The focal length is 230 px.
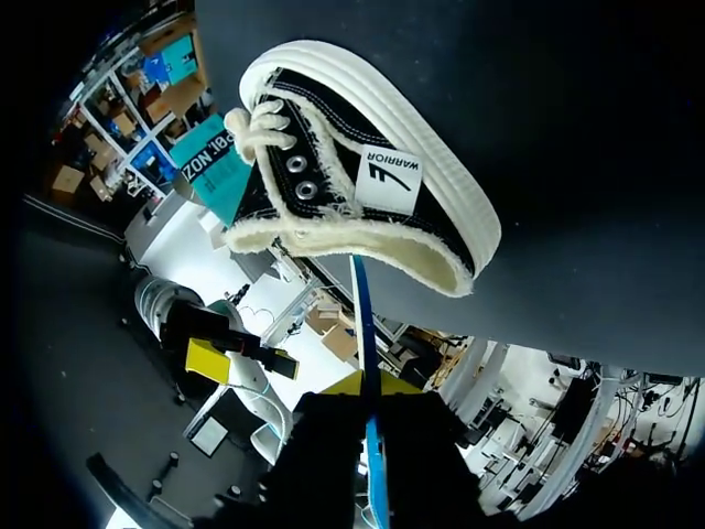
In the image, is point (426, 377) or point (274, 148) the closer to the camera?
point (274, 148)

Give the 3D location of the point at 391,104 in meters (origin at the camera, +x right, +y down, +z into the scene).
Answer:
(0.014, -0.105, 0.107)

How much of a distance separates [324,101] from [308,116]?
0.01 m

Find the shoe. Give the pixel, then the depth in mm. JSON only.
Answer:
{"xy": [364, 183], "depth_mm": 113}

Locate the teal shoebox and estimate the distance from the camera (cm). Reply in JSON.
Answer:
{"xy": [215, 160], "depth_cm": 34.8}

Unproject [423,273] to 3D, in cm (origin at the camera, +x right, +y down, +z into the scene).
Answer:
(4.3, -0.6, 17.6)

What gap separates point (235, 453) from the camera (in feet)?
7.27

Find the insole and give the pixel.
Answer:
(361, 320)

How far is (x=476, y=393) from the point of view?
150.3 cm

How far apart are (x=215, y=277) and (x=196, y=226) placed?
2.821 feet

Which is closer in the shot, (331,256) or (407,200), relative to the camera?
(407,200)

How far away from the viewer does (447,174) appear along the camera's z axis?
0.12 meters

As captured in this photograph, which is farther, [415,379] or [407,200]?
[415,379]

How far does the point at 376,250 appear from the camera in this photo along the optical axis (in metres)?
0.18

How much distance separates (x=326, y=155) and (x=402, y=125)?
4.8cm

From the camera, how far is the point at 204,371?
13.5 cm

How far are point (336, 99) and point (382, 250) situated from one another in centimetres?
11.4

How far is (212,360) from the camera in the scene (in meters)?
0.14

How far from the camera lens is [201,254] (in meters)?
2.77

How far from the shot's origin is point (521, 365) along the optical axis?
5.770 feet
